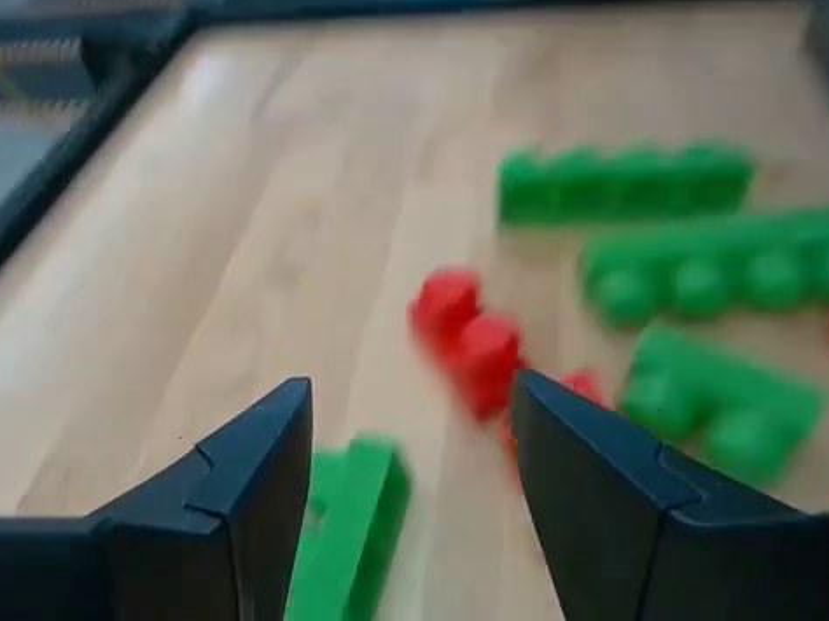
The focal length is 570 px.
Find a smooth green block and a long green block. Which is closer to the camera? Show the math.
Smooth green block: pixel (696, 387), depth ≈ 21.2 cm
Long green block: pixel (766, 261), depth ≈ 24.8 cm
Compare the depths: 21.2 < 24.8
Closer to the camera: smooth green block
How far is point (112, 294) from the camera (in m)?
0.34
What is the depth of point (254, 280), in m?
0.33
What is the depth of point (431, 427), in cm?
25.1
